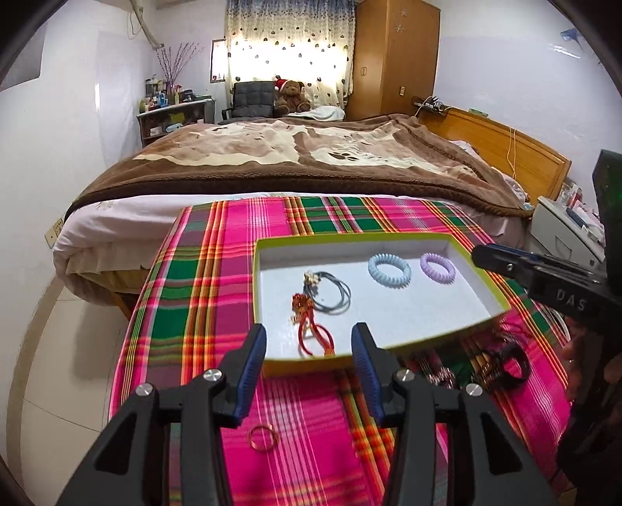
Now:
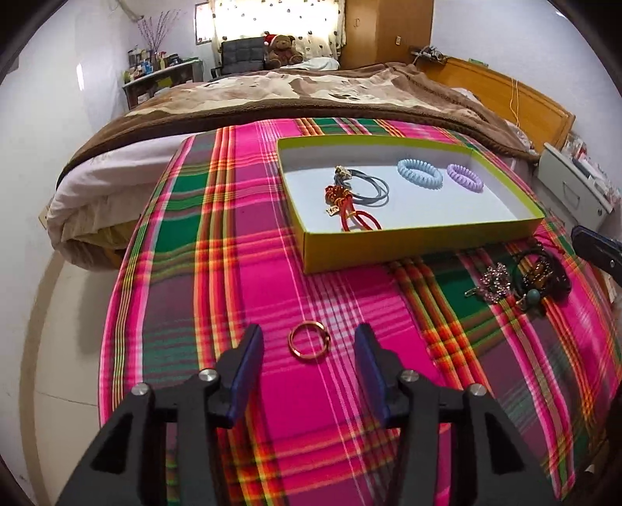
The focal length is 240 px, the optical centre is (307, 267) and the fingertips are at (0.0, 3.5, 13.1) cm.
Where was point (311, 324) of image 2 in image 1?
[265, 426]
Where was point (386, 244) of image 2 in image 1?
[333, 362]
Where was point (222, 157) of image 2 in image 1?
[212, 243]
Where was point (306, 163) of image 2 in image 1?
[282, 261]
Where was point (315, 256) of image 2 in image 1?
[271, 370]
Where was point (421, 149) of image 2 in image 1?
[397, 241]
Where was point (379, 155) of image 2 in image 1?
[353, 251]
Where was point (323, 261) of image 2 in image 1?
[278, 372]
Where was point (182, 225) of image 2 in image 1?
[173, 316]
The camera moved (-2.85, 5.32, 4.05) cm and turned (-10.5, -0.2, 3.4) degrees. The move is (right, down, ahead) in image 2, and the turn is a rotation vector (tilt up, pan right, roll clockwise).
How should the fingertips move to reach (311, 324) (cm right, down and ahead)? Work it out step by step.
Same point in image 1: (265, 426)
Lens distortion: too large to triangulate
Depth by eye ≈ 13.0 cm
Right of the camera = (x - centre x) · depth / focal length = (311 - 307) · 13.0 / 240 = 0.2 cm
Down from the camera = (y - centre y) · depth / focal length = (324 - 267) · 13.0 / 240 = 3.1 cm
Offset = (right, down, depth) - fingertips = (0.2, 3.1, 13.0) - (0.0, 3.5, 13.1) = (0.2, -0.4, -0.1) cm
Between the fingers? yes
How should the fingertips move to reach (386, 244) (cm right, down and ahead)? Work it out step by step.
Same point in image 1: (333, 362)
Lens distortion: too large to triangulate
Depth by eye ≈ 14.0 cm
Right of the camera ≈ 4.8 cm
Down from the camera ≈ -1.4 cm
Offset = (right, down, depth) - fingertips = (4.8, -1.4, 14.0) - (0.0, 3.5, 13.1) = (4.8, -4.9, 0.9) cm
Between the fingers? no
